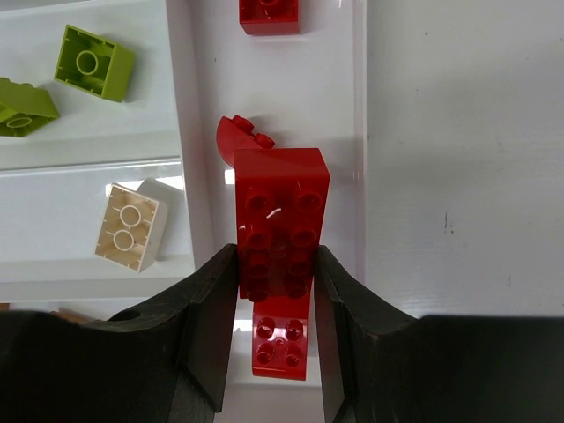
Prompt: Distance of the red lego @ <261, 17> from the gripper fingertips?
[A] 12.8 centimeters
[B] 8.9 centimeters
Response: [A]

